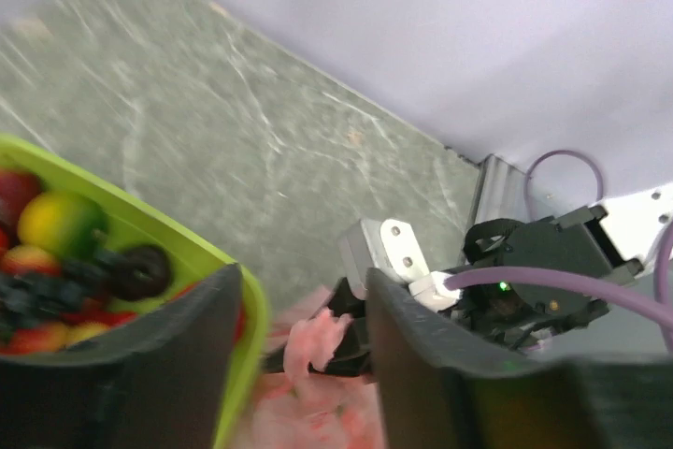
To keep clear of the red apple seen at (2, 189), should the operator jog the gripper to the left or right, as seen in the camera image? right
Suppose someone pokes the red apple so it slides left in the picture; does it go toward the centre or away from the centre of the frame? away from the centre
